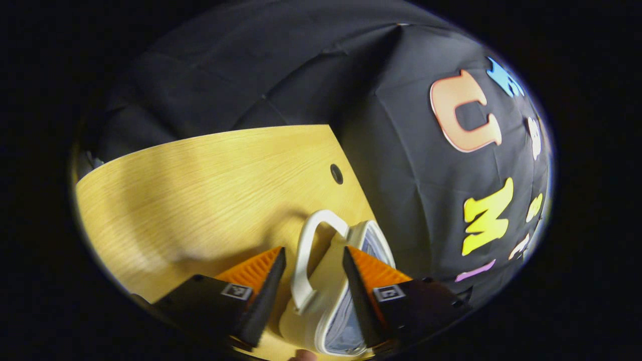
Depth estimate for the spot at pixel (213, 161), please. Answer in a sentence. The z-distance from the camera to the spot at pixel (213, 161) is 12.8 centimetres.
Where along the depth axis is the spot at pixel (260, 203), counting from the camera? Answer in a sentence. The spot at pixel (260, 203) has a depth from the camera of 16.0 centimetres.
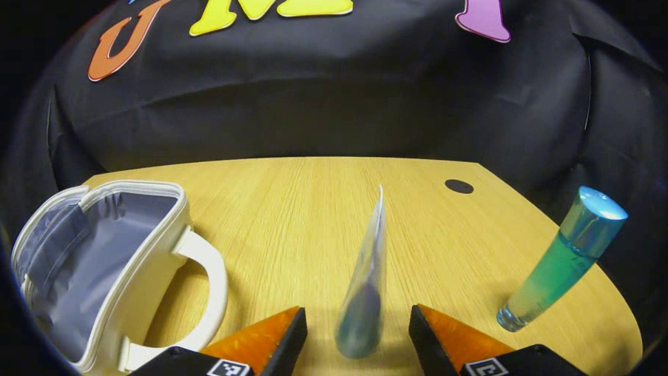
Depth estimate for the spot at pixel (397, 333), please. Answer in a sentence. The z-distance from the camera to the spot at pixel (397, 333) is 14.2 centimetres.
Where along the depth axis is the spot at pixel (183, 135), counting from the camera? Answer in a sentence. The spot at pixel (183, 135) has a depth from the camera of 44.8 centimetres.
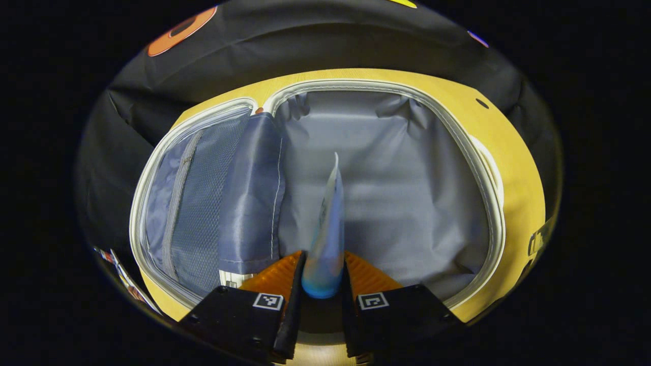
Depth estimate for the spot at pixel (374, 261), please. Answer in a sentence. The z-distance from the camera to the spot at pixel (374, 261) is 13.5 centimetres.
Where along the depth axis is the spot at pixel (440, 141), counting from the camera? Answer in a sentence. The spot at pixel (440, 141) has a depth from the camera of 15.4 centimetres.
